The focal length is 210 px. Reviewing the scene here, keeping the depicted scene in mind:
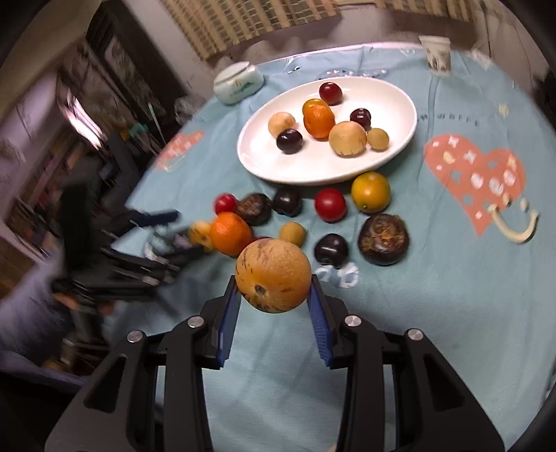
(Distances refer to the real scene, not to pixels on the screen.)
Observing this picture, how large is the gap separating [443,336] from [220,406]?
206mm

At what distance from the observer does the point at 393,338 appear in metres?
0.068

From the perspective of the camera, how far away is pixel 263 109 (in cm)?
32.7

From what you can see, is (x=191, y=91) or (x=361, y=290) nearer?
(x=361, y=290)

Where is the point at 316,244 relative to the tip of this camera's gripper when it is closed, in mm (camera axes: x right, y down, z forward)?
(35, -22, 55)

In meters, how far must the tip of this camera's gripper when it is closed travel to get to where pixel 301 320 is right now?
0.062

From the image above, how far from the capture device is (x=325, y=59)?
1.433 ft

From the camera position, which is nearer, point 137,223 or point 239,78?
point 137,223

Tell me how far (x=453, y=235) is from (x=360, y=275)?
0.099 m

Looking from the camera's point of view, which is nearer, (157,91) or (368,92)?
(368,92)

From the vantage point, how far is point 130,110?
1.409 metres

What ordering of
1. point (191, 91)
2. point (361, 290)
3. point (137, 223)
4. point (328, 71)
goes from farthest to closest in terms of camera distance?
point (191, 91) > point (328, 71) > point (137, 223) > point (361, 290)

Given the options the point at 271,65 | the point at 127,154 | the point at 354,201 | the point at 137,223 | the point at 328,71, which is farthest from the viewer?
the point at 127,154

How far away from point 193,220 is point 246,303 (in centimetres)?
15.7

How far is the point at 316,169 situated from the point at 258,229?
9.6 centimetres

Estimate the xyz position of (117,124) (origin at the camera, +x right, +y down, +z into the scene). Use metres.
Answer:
(-1.718, -1.113, 1.657)

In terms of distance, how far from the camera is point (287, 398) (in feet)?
0.441

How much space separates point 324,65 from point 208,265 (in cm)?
52.8

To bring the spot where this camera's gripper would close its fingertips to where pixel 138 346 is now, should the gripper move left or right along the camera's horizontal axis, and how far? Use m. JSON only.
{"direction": "left", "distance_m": 0.051}

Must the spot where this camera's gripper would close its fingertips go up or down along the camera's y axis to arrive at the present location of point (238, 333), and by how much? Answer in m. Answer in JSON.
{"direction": "down", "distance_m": 0.064}

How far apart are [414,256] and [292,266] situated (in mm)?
124

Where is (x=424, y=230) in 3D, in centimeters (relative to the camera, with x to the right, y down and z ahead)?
(13.5, 0.3, 16.0)

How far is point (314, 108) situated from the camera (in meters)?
0.243

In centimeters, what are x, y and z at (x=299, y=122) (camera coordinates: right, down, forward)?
(3.7, -16.4, 30.6)

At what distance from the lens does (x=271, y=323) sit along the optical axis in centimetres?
17.7

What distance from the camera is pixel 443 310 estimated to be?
0.121 metres

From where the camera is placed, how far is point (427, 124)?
21.1 centimetres
